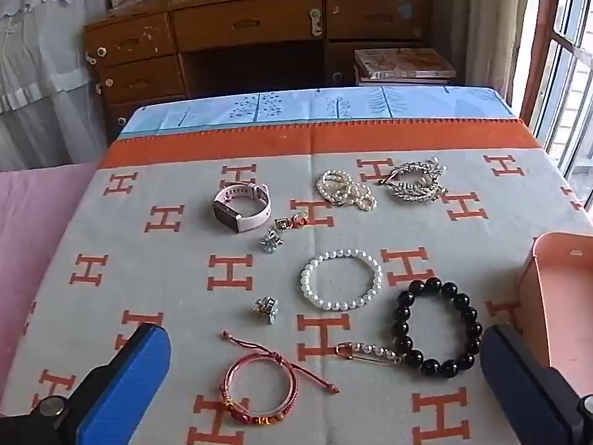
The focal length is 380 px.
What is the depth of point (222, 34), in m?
1.12
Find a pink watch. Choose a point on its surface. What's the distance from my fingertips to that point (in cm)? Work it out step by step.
Where the fingertips would meet: pixel (325, 309), depth ~ 13.1 cm
Pink watch: pixel (235, 220), depth ~ 39.6 cm
Forward = object depth - fingertip depth = 39.6 - 13.1 = 26.5 cm
Right of the fingertips ~ -9.7 cm
Down from the fingertips ~ -2.4 cm
Straight-line distance = sqrt(forward**2 + right**2 + down**2) = sqrt(26.5**2 + (-9.7)**2 + (-2.4)**2) = 28.3 cm
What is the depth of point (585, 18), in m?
0.68
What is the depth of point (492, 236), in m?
0.39
